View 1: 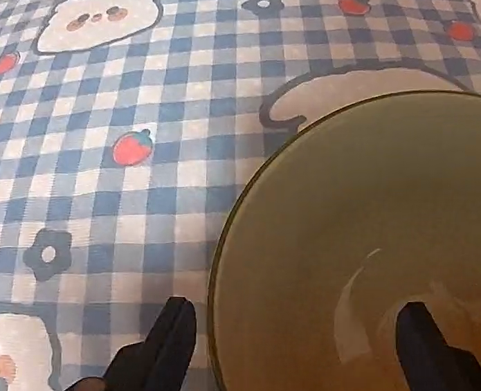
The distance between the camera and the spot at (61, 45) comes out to 11.1 in.
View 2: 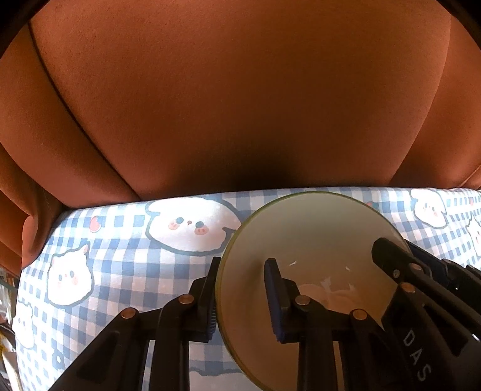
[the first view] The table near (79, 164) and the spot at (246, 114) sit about 3.8 in from each other.
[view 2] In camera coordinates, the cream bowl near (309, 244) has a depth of 4.7 in.
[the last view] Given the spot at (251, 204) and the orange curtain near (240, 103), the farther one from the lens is the spot at (251, 204).
